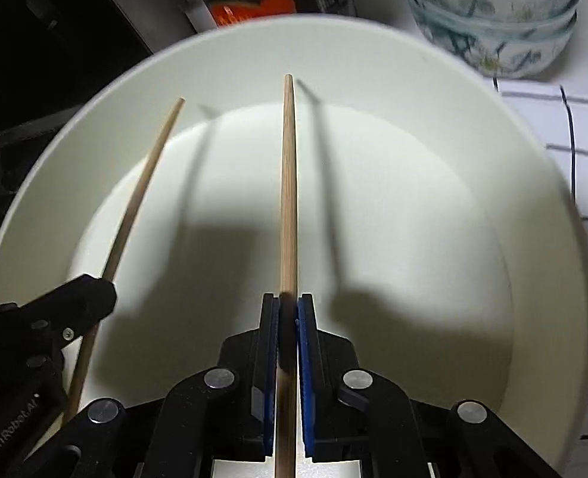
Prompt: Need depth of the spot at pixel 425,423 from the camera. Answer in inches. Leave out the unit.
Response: 2.7

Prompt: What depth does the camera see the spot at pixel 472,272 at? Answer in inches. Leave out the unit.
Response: 5.9

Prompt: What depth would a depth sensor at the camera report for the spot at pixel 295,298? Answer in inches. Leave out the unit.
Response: 4.9

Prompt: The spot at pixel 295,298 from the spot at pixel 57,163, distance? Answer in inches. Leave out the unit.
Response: 7.1

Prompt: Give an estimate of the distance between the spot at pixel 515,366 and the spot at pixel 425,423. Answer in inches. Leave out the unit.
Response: 3.3

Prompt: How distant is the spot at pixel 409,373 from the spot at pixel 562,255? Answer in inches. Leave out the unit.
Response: 3.1

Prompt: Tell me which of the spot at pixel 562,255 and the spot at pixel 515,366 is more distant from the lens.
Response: spot at pixel 515,366

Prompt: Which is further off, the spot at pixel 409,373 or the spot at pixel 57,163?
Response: spot at pixel 57,163

